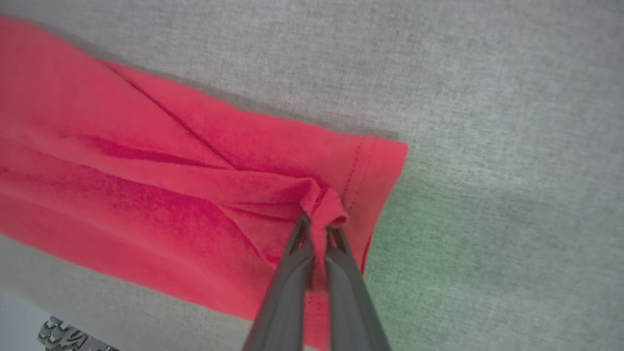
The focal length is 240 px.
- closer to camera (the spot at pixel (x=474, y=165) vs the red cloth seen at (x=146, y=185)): the spot at pixel (x=474, y=165)
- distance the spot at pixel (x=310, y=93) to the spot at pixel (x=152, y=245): 0.117m
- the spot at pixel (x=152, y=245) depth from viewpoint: 0.131m
